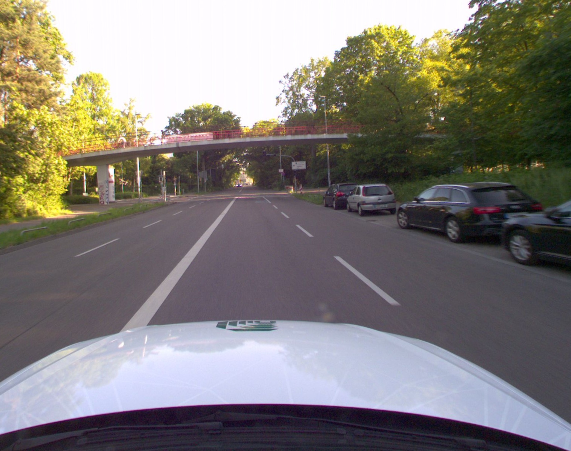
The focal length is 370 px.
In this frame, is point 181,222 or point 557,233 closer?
point 557,233

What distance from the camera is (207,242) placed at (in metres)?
9.39

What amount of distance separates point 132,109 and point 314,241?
65425 mm

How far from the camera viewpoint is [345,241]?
31.9 ft

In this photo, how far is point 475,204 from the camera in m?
9.29

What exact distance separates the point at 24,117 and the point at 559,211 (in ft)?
74.8

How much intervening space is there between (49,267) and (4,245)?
449 centimetres

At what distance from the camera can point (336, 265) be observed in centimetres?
695

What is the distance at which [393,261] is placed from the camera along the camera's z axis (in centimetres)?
738

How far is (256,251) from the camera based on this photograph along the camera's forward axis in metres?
8.26

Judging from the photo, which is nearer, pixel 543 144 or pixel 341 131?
pixel 543 144

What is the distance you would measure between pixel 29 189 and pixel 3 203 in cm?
263

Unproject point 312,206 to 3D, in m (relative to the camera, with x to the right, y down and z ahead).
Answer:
(1.63, -1.34, 24.88)

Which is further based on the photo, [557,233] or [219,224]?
[219,224]

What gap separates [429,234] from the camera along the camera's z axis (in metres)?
11.3

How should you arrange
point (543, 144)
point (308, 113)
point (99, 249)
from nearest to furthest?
point (99, 249)
point (543, 144)
point (308, 113)

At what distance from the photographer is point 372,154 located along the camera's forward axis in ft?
83.9

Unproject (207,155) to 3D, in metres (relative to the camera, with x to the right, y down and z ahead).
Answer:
(-17.26, -15.03, 77.17)

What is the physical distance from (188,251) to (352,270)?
376 cm

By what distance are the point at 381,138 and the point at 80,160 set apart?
26953 millimetres

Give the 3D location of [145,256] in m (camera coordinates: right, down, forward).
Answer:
(-3.14, 0.68, 7.91)

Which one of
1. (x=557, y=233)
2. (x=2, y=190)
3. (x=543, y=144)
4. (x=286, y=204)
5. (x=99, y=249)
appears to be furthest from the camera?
(x=286, y=204)

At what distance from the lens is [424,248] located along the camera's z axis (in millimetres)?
9002
